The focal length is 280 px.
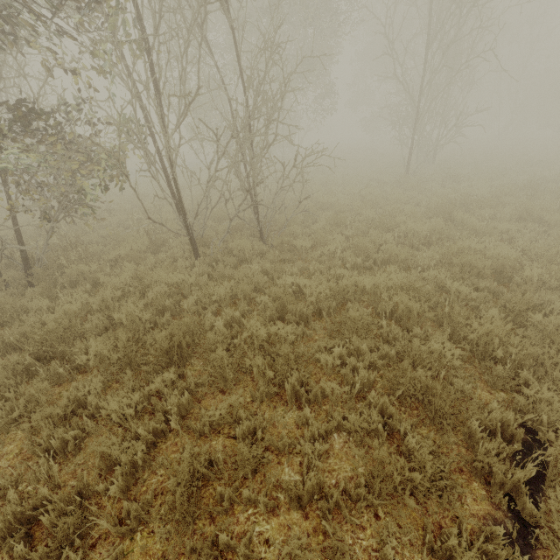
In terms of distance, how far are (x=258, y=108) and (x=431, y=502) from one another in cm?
695

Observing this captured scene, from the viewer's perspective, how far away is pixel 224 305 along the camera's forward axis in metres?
5.58

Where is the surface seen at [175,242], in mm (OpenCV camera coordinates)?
(-3060, -1088, 8195)

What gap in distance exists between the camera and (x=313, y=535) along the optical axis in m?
2.50

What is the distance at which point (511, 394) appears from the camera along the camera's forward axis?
3611mm

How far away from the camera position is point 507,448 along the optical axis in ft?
9.05

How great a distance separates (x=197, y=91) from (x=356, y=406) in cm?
665

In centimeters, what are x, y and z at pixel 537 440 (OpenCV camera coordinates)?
(286, 178, 311)

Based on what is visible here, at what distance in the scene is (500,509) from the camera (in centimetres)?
259

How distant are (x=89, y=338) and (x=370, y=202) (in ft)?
32.3

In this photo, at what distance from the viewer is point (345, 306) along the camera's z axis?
554 centimetres

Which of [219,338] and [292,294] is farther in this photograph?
[292,294]

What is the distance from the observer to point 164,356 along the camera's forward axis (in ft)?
13.5

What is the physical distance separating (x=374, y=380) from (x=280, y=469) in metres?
1.74

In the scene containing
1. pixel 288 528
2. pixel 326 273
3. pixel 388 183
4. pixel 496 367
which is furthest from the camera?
pixel 388 183

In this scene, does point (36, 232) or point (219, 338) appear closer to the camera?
point (219, 338)

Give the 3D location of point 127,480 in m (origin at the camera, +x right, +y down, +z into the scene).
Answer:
(-1.57, 2.07, 2.89)

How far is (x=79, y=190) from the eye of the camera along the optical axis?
705cm

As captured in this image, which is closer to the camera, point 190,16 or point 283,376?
point 283,376

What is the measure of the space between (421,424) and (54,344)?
5.29 metres

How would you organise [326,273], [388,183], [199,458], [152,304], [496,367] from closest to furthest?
[199,458] < [496,367] < [152,304] < [326,273] < [388,183]

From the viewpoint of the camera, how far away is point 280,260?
7.62 meters
